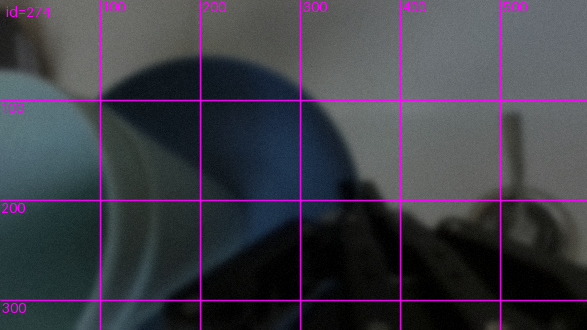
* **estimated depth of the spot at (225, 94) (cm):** 19.4
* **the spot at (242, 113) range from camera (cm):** 20.3
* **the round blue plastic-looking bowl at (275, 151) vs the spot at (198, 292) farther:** round blue plastic-looking bowl at (275, 151)
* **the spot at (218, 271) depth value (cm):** 9.7
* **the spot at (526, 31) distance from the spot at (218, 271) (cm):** 45.3
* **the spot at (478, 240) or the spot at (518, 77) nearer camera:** spot at (478, 240)
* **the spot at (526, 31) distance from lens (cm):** 39.0
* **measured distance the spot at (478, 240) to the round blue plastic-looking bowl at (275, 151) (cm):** 13.2
